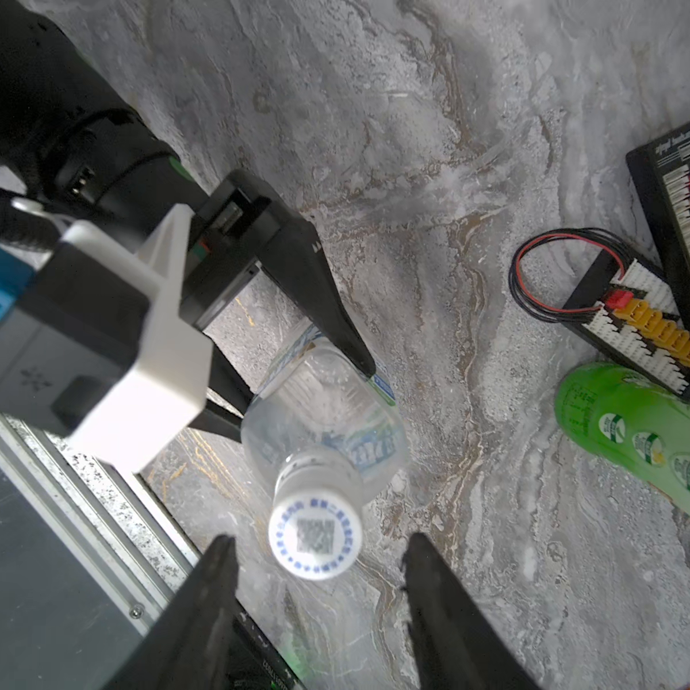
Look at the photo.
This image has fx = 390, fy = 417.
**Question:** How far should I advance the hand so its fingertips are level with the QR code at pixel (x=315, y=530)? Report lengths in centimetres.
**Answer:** 1.3

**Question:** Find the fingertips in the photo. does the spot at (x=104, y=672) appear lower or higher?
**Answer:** Lower.

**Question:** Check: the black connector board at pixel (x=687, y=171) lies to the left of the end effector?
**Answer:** No.

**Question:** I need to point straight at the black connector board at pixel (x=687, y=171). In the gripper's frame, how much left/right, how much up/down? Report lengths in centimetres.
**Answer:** 25.6 right and 6.5 up

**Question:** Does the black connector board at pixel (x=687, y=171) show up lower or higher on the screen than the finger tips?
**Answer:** Higher.

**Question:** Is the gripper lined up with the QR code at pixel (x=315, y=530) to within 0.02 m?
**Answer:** Yes.

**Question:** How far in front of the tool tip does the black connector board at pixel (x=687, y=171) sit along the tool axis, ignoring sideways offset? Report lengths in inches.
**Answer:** 9.2

